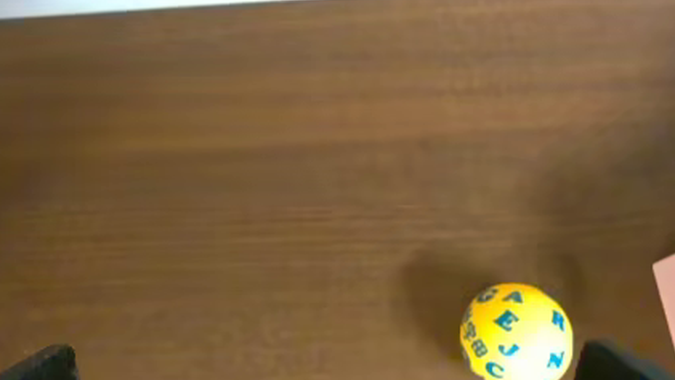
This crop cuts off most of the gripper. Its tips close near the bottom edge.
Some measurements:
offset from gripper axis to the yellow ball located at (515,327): 10 centimeters right; 13 centimeters down
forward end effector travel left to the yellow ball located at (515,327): 16 centimeters
